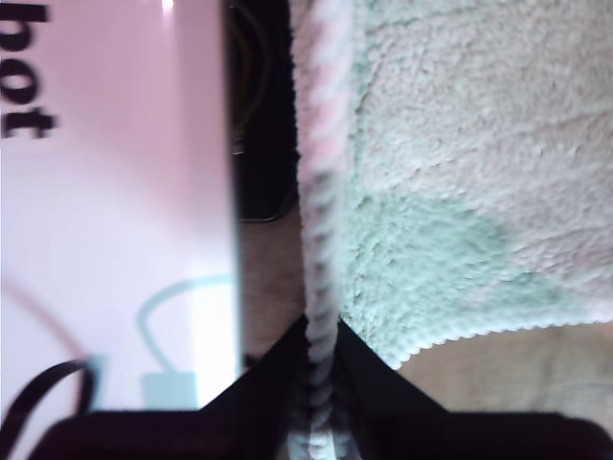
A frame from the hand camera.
From the lens, the surface at (159, 57) is about 15.4 cm away.
The surface at (191, 333) lies at a distance from the surface at (159, 57) of about 10.7 cm.
When the surface at (354, 399) and the surface at (388, 133) are compared by camera distance, the farther is the surface at (388, 133).
The surface at (12, 442) lies at roughly 19.1 cm from the camera.
In the real scene, the surface at (354, 399) and the surface at (12, 442) are separated by 18.8 cm, point to point.
